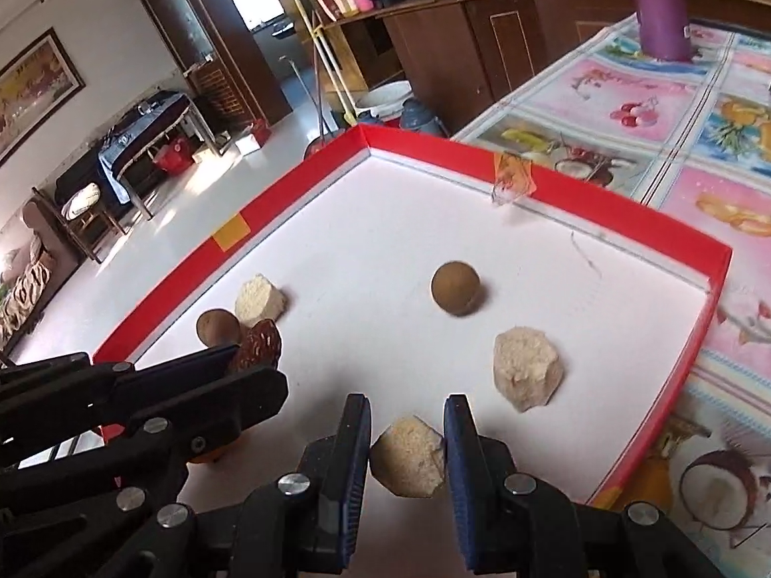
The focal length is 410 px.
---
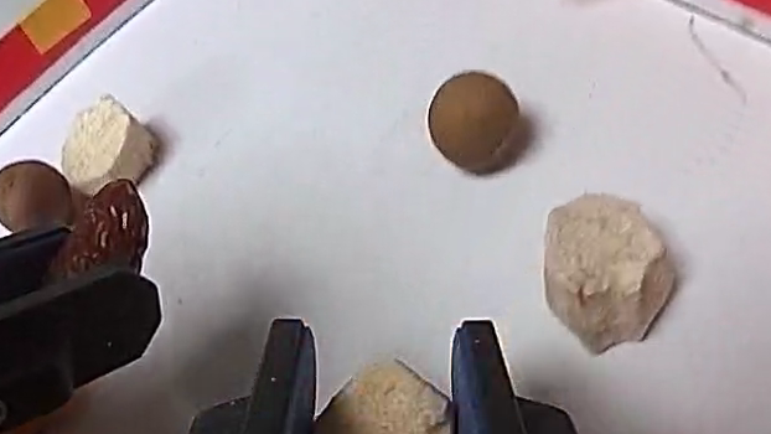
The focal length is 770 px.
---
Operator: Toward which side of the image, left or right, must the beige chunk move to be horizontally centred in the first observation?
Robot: Left.
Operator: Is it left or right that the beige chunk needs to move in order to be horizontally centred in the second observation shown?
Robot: Left.
